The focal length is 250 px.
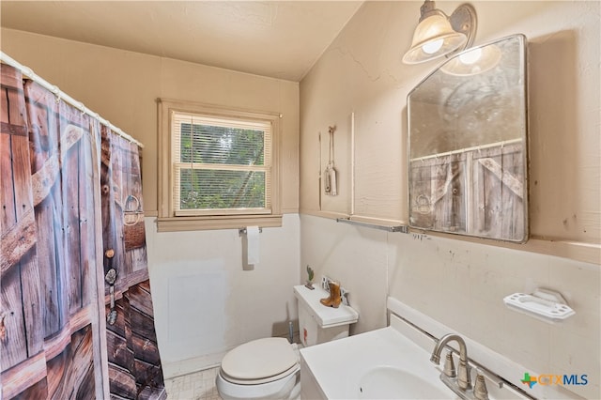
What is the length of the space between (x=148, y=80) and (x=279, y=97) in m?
1.03

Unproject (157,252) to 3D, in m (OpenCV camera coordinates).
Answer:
(-1.10, 0.40, 1.89)

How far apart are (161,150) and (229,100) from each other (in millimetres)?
679

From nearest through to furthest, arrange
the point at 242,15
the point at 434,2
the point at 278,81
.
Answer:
the point at 434,2 → the point at 242,15 → the point at 278,81

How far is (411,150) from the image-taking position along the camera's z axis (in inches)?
40.3

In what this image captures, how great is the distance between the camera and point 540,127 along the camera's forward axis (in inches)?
25.3

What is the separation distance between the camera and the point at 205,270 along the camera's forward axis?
6.53 ft

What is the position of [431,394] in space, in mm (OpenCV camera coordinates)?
(426, 634, 800)

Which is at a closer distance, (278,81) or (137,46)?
(137,46)

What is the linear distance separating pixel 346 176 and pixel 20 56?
2272 mm

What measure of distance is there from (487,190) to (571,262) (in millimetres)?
251

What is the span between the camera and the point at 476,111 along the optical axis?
77 centimetres

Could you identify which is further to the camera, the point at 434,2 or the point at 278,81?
the point at 278,81

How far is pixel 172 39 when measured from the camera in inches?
66.9

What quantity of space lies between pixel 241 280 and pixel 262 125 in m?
1.37

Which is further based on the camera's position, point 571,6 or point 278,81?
point 278,81

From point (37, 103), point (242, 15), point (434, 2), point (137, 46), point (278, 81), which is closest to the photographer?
point (37, 103)

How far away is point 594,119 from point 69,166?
1.55 metres

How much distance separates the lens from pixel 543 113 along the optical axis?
64cm

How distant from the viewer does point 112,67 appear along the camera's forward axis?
181 cm

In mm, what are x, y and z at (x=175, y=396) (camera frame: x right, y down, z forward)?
(-871, 1367, 1709)

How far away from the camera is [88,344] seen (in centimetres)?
102

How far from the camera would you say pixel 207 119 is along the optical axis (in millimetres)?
2035
